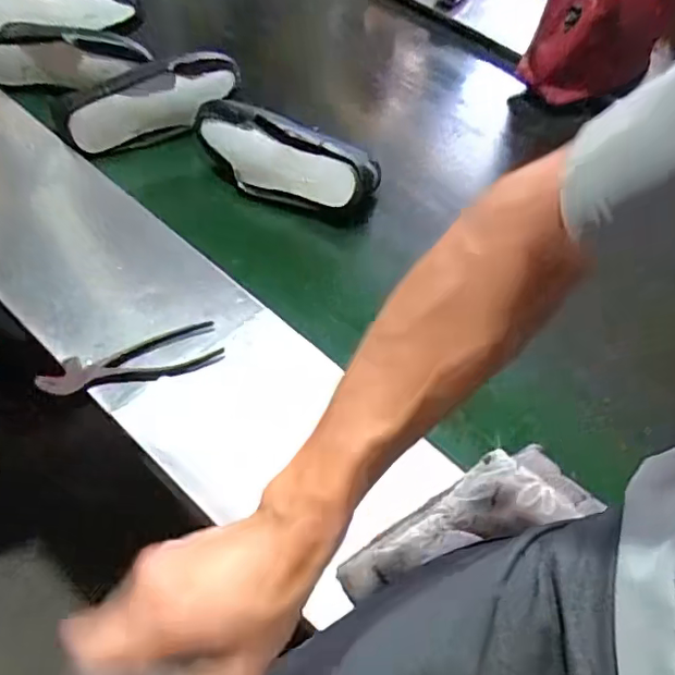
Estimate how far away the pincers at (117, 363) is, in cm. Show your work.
Opposite edges: (34, 381), (211, 331)
Physical span ≈ 20.8 cm
Span in pixels = √((211 - 34)² + (381 - 331)²) = 184 px
Focal length ≈ 620 px
Distance = focal length × physical span / span in pixels = 620 × 20.8 / 184 = 70.1 cm
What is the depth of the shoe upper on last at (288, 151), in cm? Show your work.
Opposite edges: (196, 128), (375, 199)
Physical span ≈ 27.9 cm
Span in pixels = √((375 - 196)² + (199 - 128)²) = 193 px
Distance = focal length × physical span / span in pixels = 620 × 27.9 / 193 = 89.6 cm
